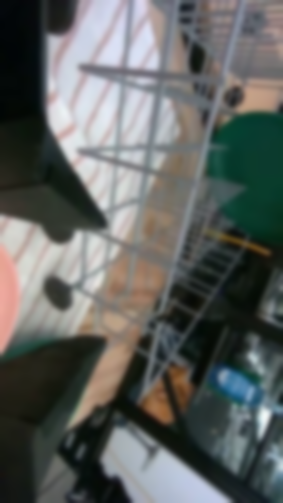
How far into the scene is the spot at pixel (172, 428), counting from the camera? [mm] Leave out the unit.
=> 738
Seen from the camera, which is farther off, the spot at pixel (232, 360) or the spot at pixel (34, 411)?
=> spot at pixel (232, 360)
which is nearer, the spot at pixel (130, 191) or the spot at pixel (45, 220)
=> spot at pixel (45, 220)
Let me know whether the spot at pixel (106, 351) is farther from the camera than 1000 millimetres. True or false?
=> False.
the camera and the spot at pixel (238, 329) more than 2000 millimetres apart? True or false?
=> False.
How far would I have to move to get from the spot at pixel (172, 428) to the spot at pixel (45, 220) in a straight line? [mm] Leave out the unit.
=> 845
